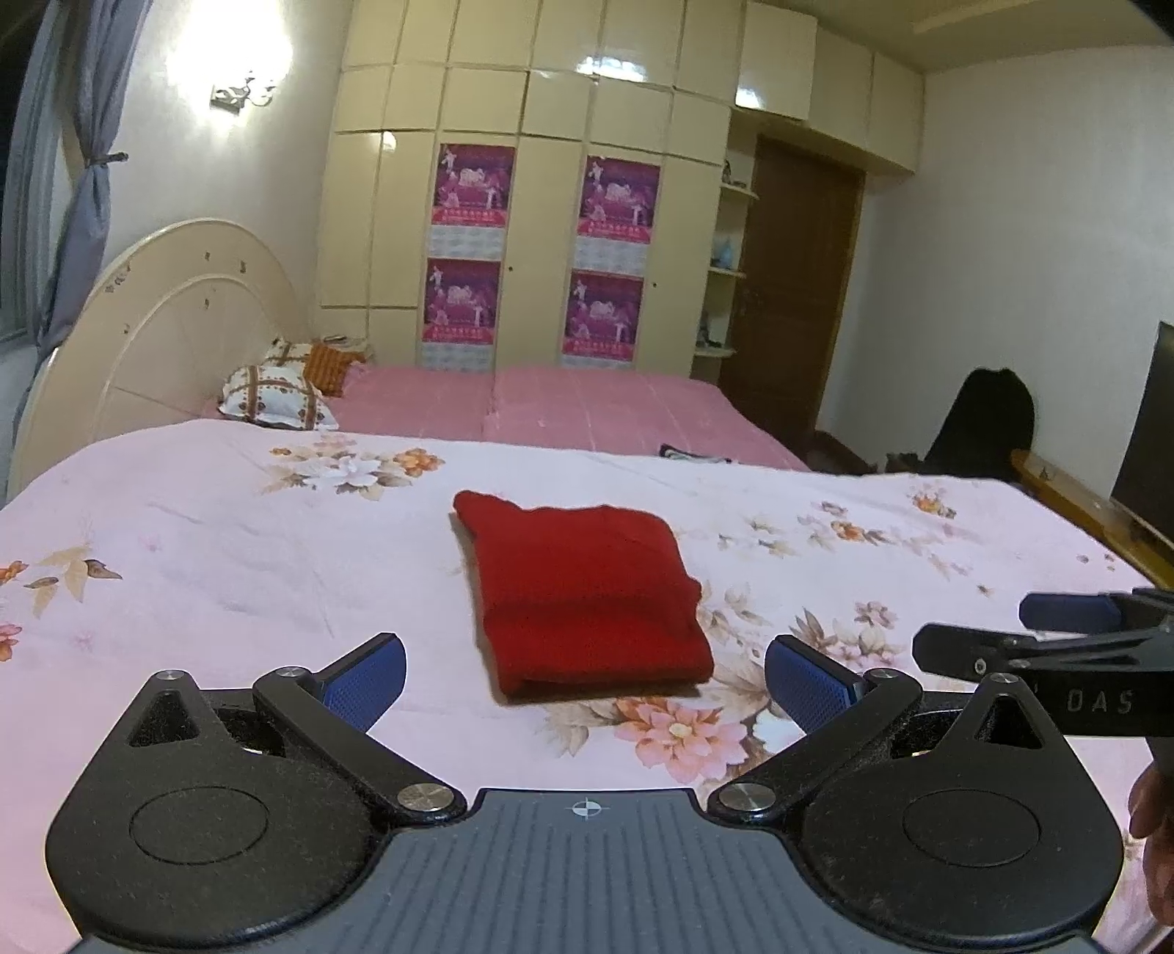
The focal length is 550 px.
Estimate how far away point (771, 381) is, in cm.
372.2
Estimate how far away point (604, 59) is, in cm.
218.0
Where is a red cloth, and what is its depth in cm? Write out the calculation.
Location: (588, 597)
Endpoints: (481, 593), (692, 579)
Apparent span = sqrt((692 - 481)**2 + (593 - 579)**2) = 211 px
Real span ~ 19.2 cm
Depth = focal length * real span / apparent span = 550 * 19.2 / 211 = 50.0 cm
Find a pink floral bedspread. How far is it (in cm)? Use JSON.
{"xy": [218, 551], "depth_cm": 49.6}
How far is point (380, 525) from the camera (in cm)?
59.2
